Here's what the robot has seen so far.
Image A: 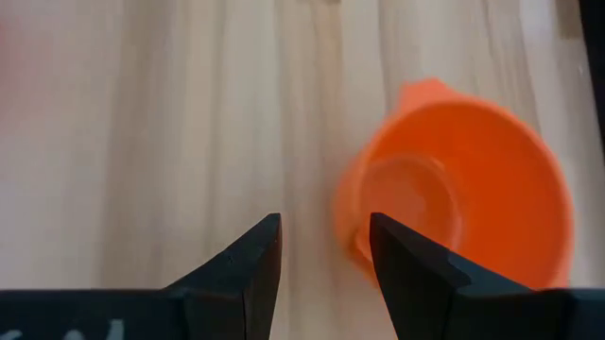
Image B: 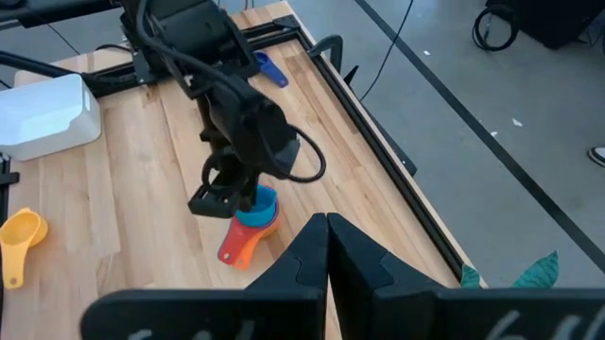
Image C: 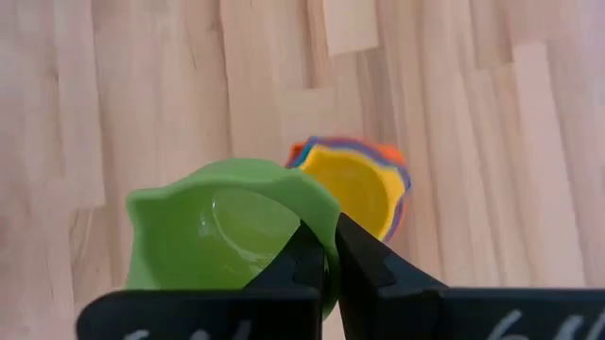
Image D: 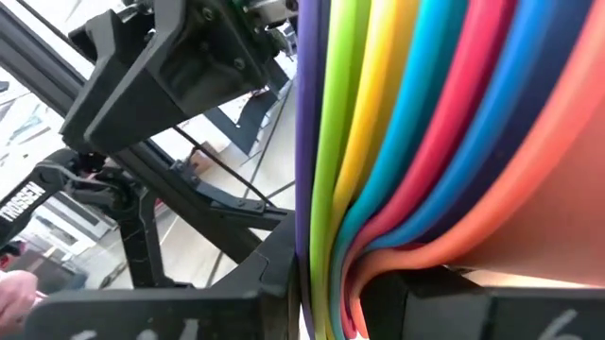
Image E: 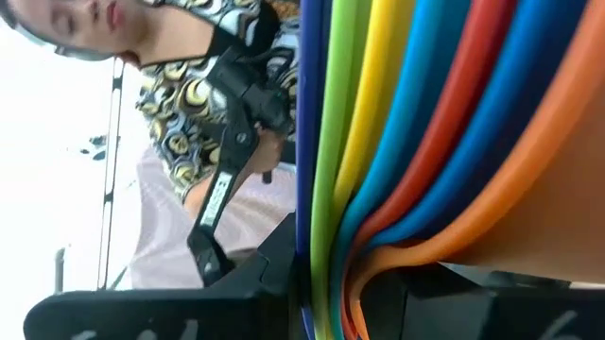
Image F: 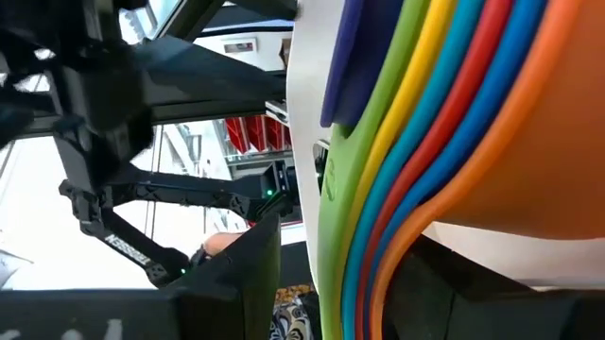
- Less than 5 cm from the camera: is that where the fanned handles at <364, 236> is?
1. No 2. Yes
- 1. No
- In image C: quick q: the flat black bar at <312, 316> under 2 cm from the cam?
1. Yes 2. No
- 2. No
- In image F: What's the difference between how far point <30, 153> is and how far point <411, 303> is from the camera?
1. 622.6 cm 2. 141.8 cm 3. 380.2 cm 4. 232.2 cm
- 4. 232.2 cm
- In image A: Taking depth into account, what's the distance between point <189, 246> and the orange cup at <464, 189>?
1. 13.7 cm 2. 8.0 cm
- 1. 13.7 cm
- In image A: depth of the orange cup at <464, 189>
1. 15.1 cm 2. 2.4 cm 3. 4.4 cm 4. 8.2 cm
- 1. 15.1 cm
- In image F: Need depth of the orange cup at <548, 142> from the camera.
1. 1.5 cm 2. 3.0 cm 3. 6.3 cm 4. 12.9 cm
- 3. 6.3 cm
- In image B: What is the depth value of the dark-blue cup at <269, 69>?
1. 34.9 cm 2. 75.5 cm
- 2. 75.5 cm
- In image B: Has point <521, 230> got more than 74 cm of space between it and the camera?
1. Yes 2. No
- 1. Yes
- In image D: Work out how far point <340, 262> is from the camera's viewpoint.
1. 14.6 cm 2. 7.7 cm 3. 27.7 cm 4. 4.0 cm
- 2. 7.7 cm
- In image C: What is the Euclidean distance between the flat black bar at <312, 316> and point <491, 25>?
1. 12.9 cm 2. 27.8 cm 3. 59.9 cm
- 2. 27.8 cm
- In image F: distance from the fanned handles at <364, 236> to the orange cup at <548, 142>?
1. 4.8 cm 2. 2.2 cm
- 1. 4.8 cm
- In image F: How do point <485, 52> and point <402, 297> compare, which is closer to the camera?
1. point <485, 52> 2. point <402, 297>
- 1. point <485, 52>
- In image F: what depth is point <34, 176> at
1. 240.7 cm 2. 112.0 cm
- 1. 240.7 cm
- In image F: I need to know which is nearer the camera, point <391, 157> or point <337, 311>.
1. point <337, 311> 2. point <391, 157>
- 2. point <391, 157>
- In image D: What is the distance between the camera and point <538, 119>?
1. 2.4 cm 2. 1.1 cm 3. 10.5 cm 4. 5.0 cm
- 4. 5.0 cm
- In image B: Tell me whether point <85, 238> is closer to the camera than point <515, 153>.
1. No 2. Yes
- 2. Yes
